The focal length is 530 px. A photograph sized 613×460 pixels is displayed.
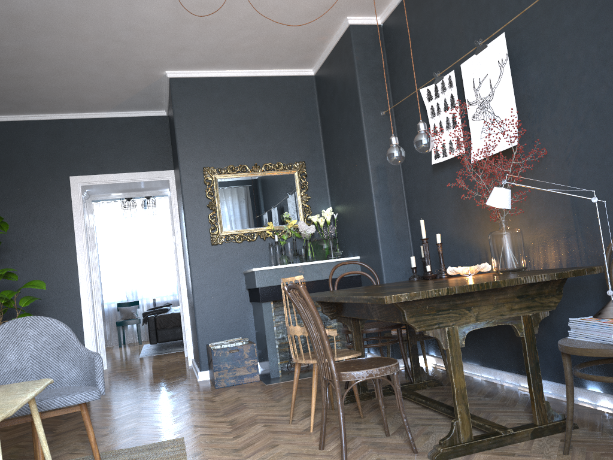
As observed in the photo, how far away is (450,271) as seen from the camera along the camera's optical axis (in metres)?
3.14

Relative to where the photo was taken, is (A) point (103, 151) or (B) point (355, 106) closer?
(B) point (355, 106)

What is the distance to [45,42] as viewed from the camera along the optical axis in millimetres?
4338

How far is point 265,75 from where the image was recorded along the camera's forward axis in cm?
547

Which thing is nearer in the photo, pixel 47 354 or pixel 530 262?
pixel 47 354

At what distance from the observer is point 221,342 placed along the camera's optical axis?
4799 mm

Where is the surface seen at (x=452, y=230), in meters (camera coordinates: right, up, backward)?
(1.07, 0.06, -3.88)

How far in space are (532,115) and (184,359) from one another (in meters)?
5.22

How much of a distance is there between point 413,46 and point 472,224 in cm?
153

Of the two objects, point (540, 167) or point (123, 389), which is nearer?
point (540, 167)

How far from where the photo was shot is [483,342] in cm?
363

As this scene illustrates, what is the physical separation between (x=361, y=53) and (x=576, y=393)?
10.3 feet

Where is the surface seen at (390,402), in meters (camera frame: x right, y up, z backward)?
(0.52, -1.02, -3.32)

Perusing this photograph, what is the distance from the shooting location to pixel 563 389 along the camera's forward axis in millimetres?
2903

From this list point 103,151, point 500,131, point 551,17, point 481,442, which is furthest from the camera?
point 103,151

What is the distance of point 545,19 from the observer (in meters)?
2.80

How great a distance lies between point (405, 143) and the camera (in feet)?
14.6

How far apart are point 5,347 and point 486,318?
8.05ft

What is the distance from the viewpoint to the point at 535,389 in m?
2.40

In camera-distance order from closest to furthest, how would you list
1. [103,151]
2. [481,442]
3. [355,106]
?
[481,442] < [355,106] < [103,151]

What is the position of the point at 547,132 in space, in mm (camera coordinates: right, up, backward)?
(1301, 574, -2866)

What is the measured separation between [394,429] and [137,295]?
8451mm

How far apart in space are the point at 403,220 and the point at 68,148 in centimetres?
390
